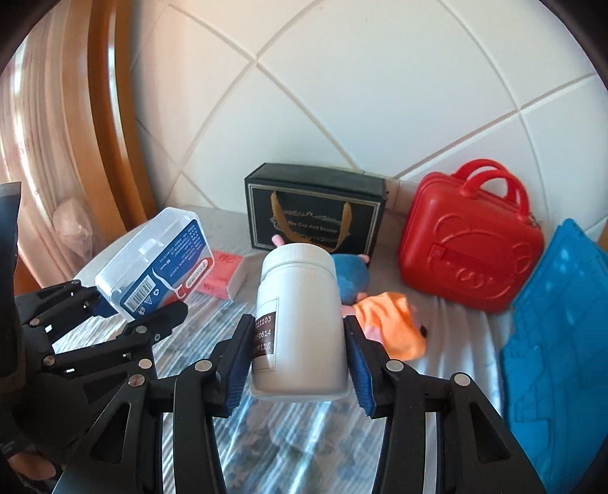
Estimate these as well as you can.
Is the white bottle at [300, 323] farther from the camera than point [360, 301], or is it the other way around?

Point [360, 301]

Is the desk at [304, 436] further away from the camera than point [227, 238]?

Nope

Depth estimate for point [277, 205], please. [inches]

17.1 inches

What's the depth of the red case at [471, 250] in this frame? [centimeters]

32.6 centimeters

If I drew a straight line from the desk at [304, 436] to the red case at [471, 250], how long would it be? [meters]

0.396 meters

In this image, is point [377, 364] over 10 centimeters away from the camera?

Nope

